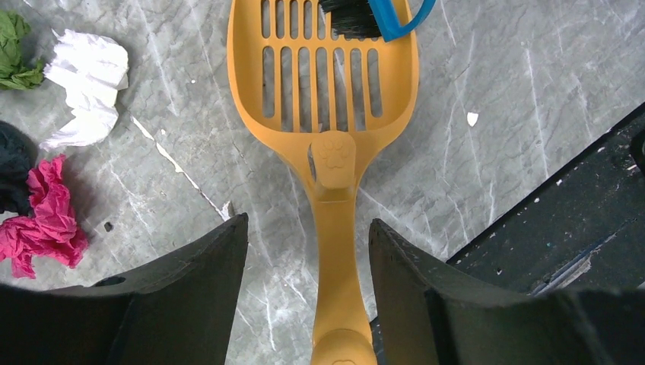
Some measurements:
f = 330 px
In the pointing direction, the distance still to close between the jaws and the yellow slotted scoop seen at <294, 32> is 12.0 centimetres.
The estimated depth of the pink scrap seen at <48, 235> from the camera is 18.6 centimetres.
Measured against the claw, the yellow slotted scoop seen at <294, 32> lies left.
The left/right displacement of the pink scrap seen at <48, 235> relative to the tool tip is 15.1 centimetres left.
